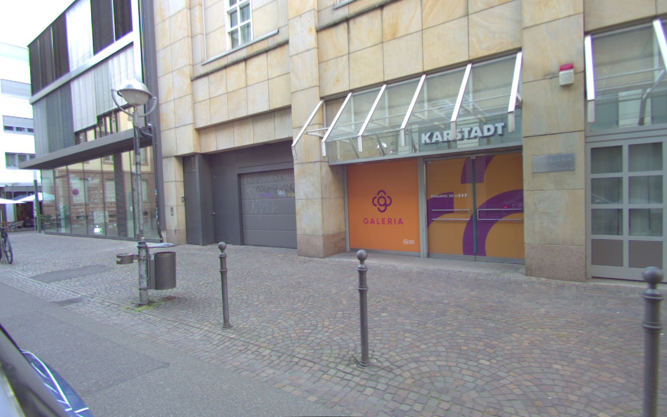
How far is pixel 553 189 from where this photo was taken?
5.70 m

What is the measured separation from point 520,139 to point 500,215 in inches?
63.0

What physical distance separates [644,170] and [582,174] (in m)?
0.84

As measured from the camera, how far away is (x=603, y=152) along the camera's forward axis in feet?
18.7

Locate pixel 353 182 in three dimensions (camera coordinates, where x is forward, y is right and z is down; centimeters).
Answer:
(914, 66, -64)

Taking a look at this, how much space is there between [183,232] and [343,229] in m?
6.47

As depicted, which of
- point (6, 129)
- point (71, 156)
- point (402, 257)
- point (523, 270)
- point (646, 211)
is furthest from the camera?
point (6, 129)

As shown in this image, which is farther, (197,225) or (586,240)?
(197,225)

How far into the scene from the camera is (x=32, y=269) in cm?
928

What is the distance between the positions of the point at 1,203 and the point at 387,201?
1174 inches

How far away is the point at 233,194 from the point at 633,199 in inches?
389

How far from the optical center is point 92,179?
1281 inches

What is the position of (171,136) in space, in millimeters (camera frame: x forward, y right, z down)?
(12103, -5476, -2397)

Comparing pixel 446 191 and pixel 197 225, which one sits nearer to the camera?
pixel 446 191

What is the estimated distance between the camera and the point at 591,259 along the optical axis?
5558mm

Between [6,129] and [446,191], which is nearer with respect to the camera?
[446,191]

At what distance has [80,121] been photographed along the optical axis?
16379mm

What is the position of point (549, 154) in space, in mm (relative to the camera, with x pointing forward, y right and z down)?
(5716, 3648, -843)

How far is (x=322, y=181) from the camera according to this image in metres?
8.52

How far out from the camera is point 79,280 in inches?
302

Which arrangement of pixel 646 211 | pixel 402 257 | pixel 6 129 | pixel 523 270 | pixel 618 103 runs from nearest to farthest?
pixel 618 103 → pixel 646 211 → pixel 523 270 → pixel 402 257 → pixel 6 129

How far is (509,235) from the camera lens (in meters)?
7.12

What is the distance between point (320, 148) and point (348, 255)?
273 cm
